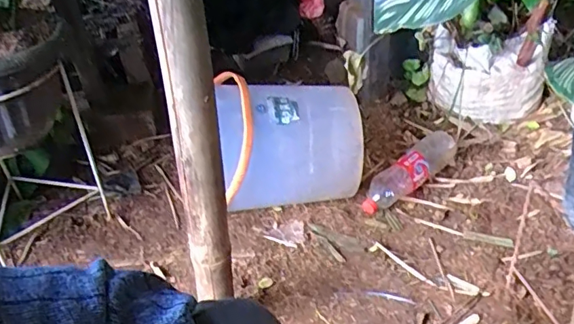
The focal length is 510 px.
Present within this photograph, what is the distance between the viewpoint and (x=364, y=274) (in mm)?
1070

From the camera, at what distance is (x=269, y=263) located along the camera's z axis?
1107mm

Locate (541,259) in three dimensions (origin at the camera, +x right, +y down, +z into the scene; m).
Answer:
(0.524, 0.200, 1.057)

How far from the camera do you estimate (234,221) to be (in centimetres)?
124.2

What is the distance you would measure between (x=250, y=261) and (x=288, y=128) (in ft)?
0.979

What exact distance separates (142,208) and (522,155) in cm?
97.4

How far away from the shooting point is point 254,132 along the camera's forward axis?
3.478 feet

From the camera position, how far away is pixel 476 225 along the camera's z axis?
1.149 m

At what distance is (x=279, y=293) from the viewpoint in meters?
1.034

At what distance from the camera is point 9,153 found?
0.982 metres

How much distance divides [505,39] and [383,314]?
810 mm

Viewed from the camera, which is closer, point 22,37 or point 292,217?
point 22,37

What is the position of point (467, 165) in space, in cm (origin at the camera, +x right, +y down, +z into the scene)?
(46.8, 0.9, 132.6)

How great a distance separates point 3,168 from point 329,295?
82.5 cm

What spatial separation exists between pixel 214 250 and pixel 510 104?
99.3 cm

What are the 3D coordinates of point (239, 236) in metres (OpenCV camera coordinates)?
(-0.108, 0.169, 1.179)

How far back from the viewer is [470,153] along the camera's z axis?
4.460ft

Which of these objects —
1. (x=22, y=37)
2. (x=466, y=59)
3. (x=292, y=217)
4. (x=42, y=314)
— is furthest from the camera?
(x=466, y=59)

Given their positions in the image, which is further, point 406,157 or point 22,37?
point 406,157

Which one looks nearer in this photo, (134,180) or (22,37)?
(22,37)

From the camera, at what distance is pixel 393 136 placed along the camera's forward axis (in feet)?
4.851

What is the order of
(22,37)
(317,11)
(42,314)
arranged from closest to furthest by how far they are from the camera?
(42,314) → (22,37) → (317,11)

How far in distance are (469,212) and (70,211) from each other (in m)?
0.936
